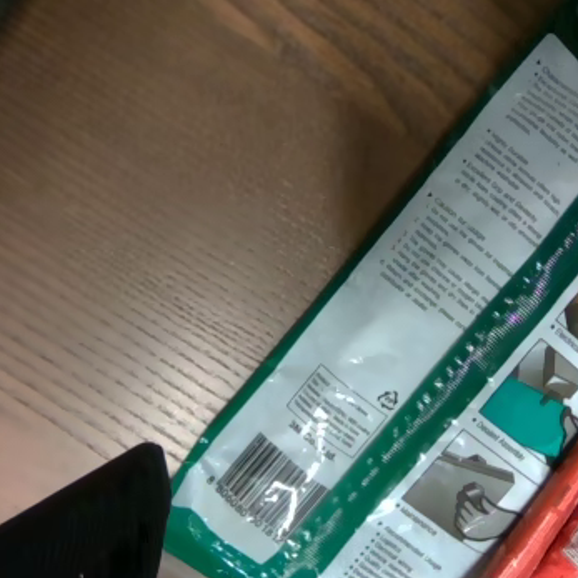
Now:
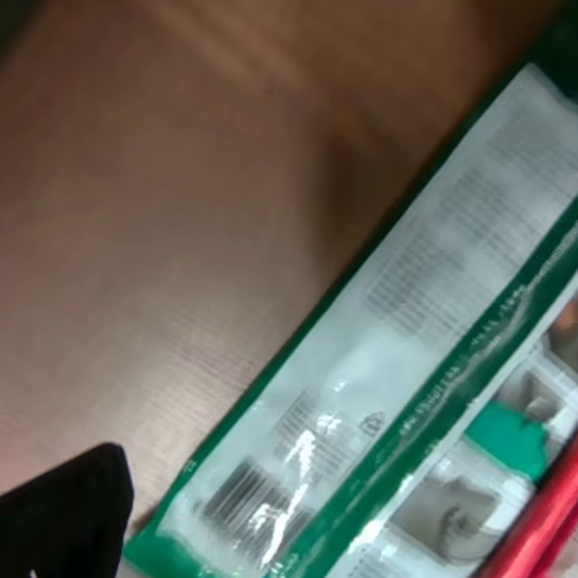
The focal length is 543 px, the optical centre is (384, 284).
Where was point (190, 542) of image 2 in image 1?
[206, 514]
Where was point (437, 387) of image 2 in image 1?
[454, 363]
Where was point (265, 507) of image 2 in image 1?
[280, 480]
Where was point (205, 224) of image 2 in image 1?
[220, 194]
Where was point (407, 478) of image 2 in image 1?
[423, 454]
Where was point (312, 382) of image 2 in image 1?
[328, 356]
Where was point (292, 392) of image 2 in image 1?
[307, 366]
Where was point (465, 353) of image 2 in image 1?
[483, 329]
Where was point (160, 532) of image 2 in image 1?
[175, 503]
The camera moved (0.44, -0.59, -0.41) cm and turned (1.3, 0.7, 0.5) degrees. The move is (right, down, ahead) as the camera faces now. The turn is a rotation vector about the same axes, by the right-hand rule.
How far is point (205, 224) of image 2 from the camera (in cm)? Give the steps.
Match in image 1: (220, 194)
Lens distortion: small
With the camera's turn undone = (220, 194) rotated by (-1.3, -0.7, -0.5) degrees = (213, 208)
Disparity in y = 208 - 224 = -16 px
Pixels from centre = 208 - 284 = -76 px
Depth = (focal length * move down - pixels from centre * move ahead) / disparity = (543 * (-0.59) - (-76) * (-0.41)) / (-16) = (-320.37 - 31.16) / (-16) = -351.53 / (-16) = 22.0 cm
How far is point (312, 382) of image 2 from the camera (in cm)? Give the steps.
Match in image 1: (328, 356)
Lens distortion: small
With the camera's turn undone = (328, 356) rotated by (-1.3, -0.7, -0.5) degrees = (322, 369)
Disparity in y = 369 - 382 = -13 px
Pixels from centre = 369 - 284 = 85 px
Depth = (focal length * move down - pixels from centre * move ahead) / disparity = (543 * (-0.59) - 85 * (-0.41)) / (-13) = (-320.37 - (-34.85)) / (-13) = -285.52 / (-13) = 22.0 cm
